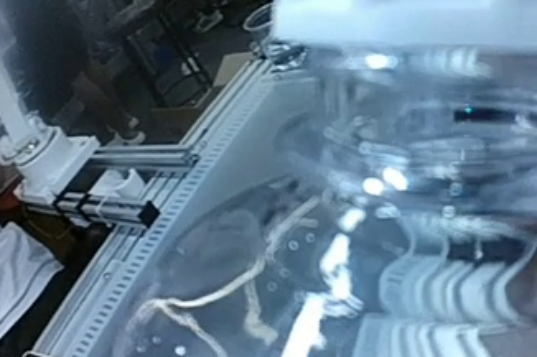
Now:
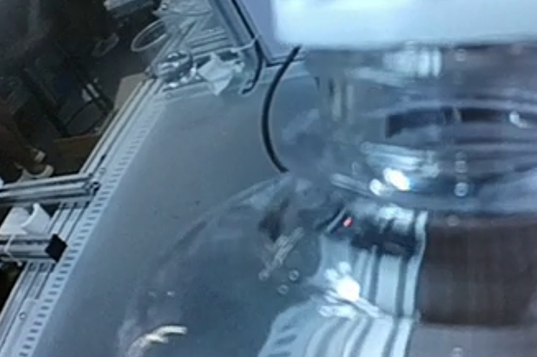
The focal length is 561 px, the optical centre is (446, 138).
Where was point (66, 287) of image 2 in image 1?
[154, 253]
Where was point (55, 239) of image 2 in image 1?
[149, 205]
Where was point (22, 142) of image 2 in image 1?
[117, 106]
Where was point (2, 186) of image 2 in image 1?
[98, 148]
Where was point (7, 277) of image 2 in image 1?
[88, 236]
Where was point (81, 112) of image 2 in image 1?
[179, 84]
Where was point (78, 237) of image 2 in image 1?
[172, 206]
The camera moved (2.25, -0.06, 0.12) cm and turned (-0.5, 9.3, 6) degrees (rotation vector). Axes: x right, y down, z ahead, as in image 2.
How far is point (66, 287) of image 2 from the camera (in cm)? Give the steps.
Same point in image 1: (154, 253)
Lens distortion: too large to triangulate
Depth by eye ≈ 55.6 cm
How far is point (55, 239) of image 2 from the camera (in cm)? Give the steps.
Same point in image 1: (149, 205)
Lens distortion: too large to triangulate
Depth by eye ≈ 59.7 cm
